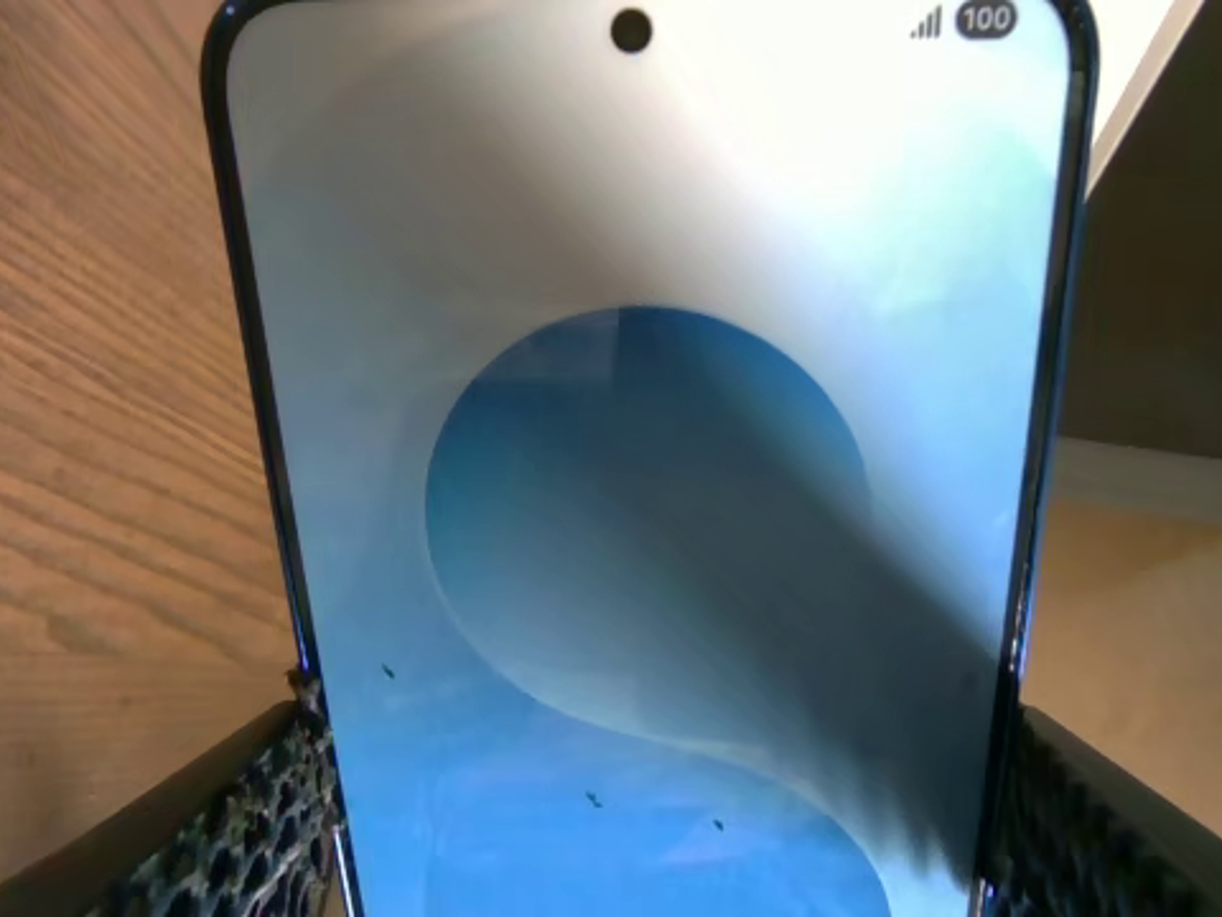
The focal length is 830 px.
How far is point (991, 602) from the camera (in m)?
0.082
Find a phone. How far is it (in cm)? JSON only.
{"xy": [650, 243], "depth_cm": 7.3}
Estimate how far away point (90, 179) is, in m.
0.265
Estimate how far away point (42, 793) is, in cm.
28.9
